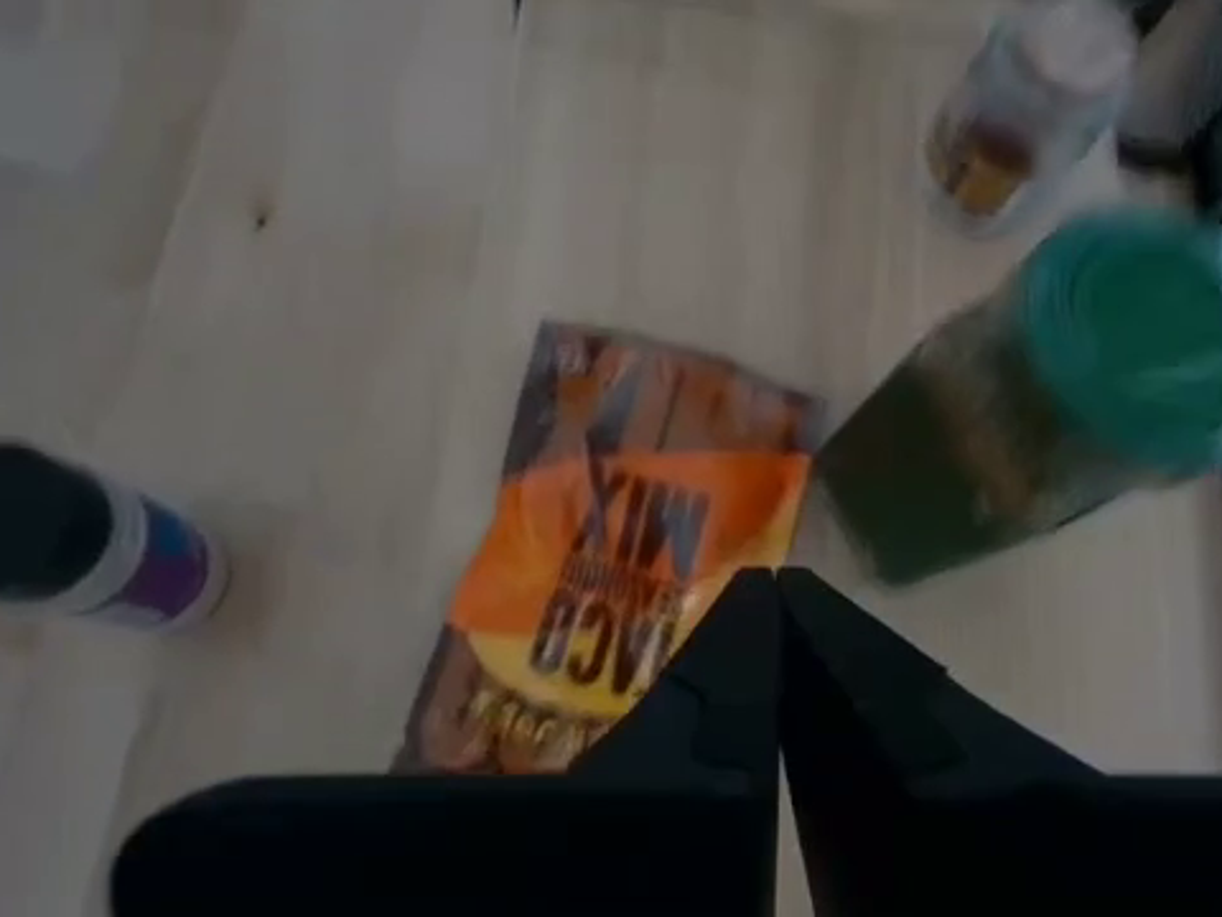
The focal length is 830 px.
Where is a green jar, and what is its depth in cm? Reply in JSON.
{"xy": [1093, 385], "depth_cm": 15.1}
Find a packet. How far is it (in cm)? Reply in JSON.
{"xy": [658, 441], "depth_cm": 20.8}
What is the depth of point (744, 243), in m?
0.243
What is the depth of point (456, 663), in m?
0.191
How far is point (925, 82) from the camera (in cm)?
26.9
